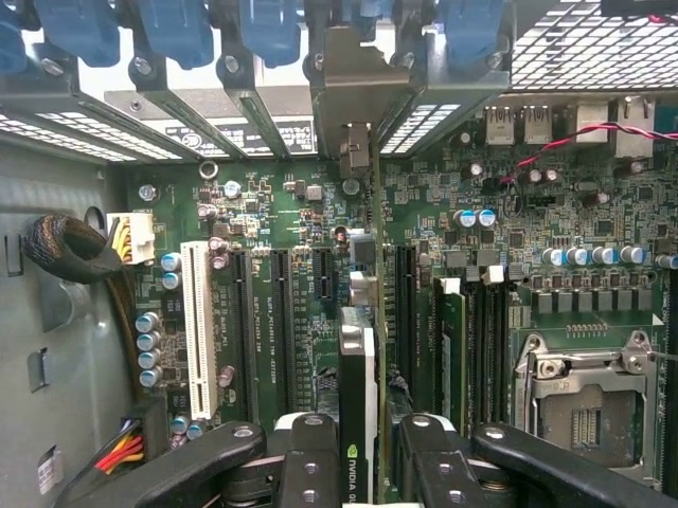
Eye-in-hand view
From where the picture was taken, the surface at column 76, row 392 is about 17 centimeters away.
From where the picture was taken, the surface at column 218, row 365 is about 21 centimeters away.
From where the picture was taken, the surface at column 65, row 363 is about 17 centimeters away.
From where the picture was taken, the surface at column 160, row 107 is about 11 centimeters away.
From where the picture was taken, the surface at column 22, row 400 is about 14 centimeters away.
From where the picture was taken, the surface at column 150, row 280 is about 21 centimeters away.
